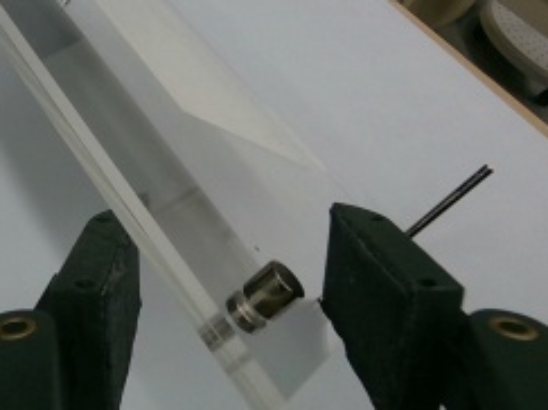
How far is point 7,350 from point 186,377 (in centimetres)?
15.9

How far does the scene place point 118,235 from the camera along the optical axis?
8.8 centimetres

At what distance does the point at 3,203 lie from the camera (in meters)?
0.218

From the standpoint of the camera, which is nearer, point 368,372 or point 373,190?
point 368,372

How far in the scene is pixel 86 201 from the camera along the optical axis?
0.776ft

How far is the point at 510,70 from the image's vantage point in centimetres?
186.8

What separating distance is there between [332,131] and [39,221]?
20.2cm

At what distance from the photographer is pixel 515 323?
74 millimetres

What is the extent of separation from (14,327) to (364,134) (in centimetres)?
31.2

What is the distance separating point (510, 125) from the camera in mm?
430

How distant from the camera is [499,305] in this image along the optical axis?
1.007ft

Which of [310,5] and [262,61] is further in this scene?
[310,5]

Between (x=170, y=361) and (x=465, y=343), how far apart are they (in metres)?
0.161

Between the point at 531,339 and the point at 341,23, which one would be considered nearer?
the point at 531,339

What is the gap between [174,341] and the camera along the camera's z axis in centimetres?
21.5

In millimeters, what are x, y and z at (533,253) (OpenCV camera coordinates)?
(165, 32, 346)

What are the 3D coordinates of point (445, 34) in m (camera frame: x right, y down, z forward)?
(0.597, -0.606, 1.868)
